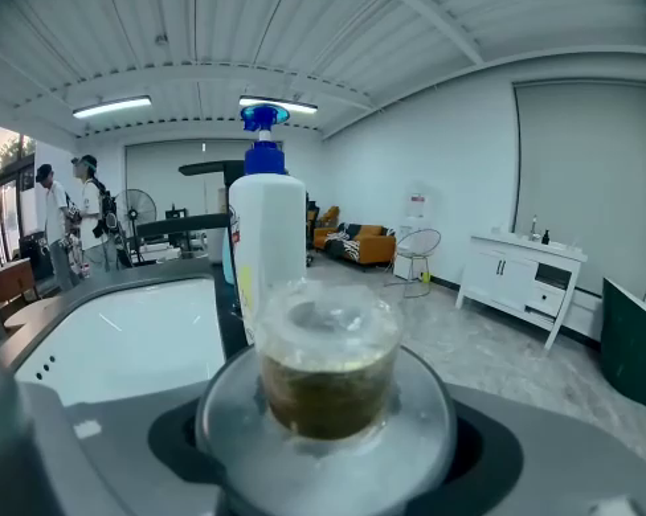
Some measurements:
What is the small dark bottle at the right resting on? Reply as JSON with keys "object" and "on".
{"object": "small dark bottle", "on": "white cabinet"}
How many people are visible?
Two
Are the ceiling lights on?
Yes, they are lit
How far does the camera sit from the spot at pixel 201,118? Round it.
11 feet
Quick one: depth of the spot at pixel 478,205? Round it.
6 feet
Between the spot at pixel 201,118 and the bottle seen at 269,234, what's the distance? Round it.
17 feet
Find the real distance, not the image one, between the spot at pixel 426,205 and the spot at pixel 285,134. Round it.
12 feet
